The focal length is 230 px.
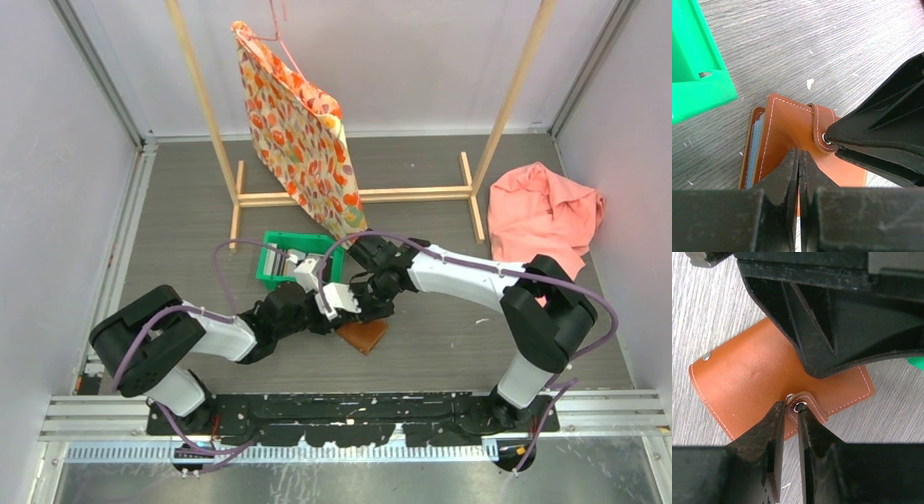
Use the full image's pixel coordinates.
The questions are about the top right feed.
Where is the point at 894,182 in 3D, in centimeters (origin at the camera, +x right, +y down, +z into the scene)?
(5.7, 3.3, 13.3)

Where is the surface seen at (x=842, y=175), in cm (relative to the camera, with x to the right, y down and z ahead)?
(3.4, 3.8, 17.4)

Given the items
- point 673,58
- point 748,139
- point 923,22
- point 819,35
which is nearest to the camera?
point 673,58

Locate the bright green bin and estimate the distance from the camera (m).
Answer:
(679, 69), 0.097 m

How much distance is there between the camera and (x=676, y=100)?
0.061 metres

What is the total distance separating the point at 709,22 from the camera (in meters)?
0.142

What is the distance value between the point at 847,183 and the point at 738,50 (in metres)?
0.127

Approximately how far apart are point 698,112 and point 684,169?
0.071 m

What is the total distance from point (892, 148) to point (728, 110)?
0.100 m

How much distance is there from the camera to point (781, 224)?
5.2 cm

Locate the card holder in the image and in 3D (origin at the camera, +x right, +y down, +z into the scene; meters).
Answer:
(789, 126), at (-0.006, 0.001, 0.148)

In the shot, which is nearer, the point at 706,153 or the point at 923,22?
the point at 706,153

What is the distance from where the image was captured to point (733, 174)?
5.76 inches

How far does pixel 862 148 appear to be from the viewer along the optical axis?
0.126 m

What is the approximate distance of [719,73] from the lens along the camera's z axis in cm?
10.2

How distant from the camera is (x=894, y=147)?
0.334ft

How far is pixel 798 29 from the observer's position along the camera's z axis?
188 millimetres

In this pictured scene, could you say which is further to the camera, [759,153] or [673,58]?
[759,153]
